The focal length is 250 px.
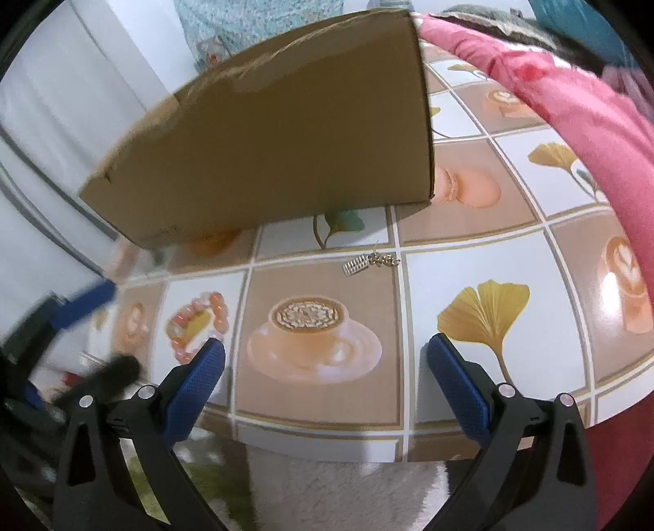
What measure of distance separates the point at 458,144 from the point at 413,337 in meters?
0.156

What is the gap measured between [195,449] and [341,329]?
0.129m

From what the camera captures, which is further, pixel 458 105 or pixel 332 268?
pixel 458 105

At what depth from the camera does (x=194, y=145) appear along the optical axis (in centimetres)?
11.6

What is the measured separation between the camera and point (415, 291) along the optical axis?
0.408 feet

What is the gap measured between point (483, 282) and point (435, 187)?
7.6 cm

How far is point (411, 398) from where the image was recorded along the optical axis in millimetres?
99

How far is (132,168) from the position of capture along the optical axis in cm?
12.6

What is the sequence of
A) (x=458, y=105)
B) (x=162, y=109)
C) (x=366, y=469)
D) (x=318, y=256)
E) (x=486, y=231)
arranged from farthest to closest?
(x=162, y=109)
(x=458, y=105)
(x=318, y=256)
(x=486, y=231)
(x=366, y=469)

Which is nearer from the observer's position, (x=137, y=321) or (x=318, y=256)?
(x=318, y=256)

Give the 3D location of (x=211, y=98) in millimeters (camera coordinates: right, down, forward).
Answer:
(-54, -83, 91)

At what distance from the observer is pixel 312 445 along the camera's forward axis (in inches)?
4.00

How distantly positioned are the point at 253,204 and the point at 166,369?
0.139 meters

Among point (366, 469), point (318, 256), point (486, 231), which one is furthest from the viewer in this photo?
point (318, 256)

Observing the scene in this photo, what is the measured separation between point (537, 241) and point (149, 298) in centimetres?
30.4

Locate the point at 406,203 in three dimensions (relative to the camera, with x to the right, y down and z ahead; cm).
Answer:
(5.3, -4.4, 15.3)

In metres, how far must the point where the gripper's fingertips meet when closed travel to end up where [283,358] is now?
0.026

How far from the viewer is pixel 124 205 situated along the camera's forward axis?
0.162 meters

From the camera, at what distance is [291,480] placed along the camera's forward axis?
0.311 ft

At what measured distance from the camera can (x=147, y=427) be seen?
0.160 ft

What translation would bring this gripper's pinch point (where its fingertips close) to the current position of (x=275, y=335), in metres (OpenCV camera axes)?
(-0.029, 0.001, 0.009)

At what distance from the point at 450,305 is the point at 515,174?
109 millimetres

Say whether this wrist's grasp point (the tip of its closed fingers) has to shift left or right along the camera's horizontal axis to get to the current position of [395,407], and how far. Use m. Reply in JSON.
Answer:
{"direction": "right", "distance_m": 0.032}

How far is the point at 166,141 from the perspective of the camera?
11.1 centimetres

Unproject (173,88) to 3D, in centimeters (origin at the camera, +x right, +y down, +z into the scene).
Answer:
(-103.3, -124.8, 114.0)

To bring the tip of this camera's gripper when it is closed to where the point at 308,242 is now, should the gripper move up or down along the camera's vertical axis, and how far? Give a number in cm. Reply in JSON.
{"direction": "up", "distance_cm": 5.5}

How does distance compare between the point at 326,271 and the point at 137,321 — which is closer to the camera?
the point at 326,271
